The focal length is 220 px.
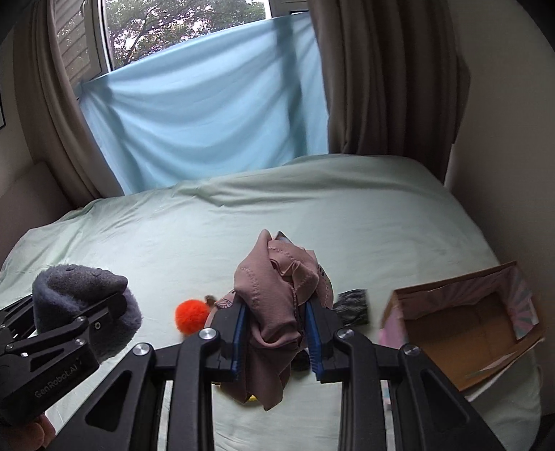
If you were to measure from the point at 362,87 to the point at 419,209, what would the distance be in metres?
0.41

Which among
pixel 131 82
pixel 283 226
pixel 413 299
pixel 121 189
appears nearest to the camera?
pixel 413 299

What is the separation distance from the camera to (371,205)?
1.711ft

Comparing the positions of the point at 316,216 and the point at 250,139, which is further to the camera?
the point at 250,139

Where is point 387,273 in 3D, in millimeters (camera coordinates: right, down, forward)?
(207, 88, 373)

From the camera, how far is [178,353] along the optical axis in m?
0.06

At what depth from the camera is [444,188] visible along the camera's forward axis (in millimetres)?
515

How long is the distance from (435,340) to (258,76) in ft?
3.13

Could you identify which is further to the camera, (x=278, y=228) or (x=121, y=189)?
(x=121, y=189)

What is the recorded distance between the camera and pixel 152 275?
46.3 centimetres

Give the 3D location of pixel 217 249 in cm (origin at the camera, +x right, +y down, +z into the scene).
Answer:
(-13.8, 5.6, 49.8)

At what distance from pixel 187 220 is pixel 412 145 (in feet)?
2.77

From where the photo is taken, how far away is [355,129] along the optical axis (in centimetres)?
66.0

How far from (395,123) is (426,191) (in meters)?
0.31

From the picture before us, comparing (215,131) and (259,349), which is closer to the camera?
(259,349)

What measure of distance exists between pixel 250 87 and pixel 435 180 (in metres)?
0.74

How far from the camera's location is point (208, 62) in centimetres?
67.4

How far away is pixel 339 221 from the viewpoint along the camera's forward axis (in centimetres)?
49.9

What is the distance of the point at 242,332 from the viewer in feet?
0.27

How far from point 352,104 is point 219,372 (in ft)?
2.42

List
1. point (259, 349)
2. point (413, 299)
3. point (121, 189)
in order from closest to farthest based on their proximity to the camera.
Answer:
point (259, 349)
point (413, 299)
point (121, 189)

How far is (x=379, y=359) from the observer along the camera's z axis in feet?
0.21

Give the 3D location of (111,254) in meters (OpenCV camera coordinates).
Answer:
(-0.516, 0.086, 0.547)
